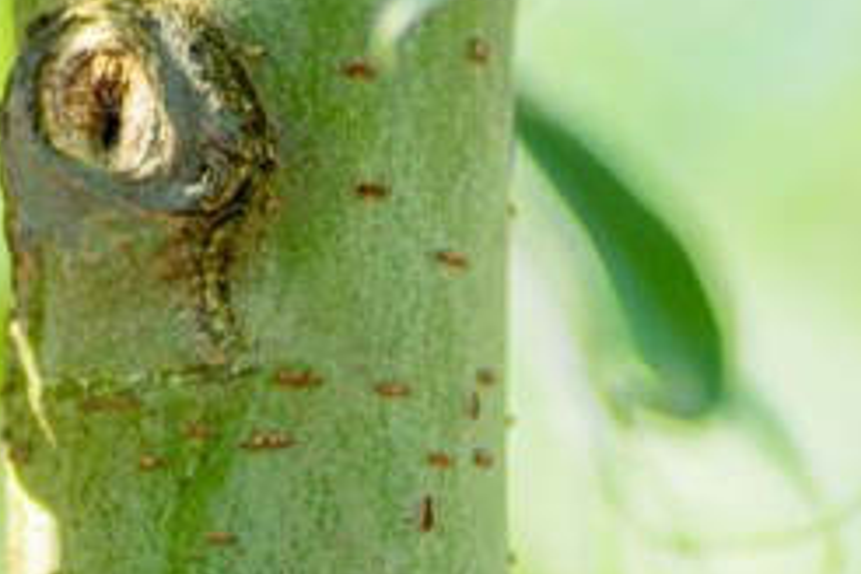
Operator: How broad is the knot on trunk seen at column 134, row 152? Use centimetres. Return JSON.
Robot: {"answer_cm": 2.7}
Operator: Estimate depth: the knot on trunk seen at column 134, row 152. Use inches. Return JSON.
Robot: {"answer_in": 18.5}
